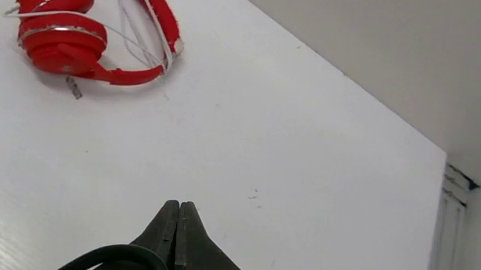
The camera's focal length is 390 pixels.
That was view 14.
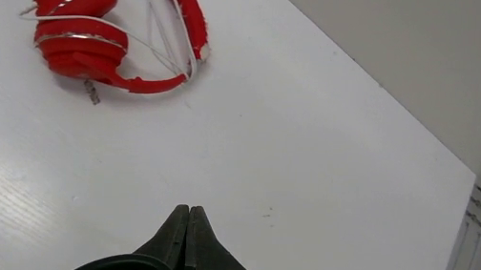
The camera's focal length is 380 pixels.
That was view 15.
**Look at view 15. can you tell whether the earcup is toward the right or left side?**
left

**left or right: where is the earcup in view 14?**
left

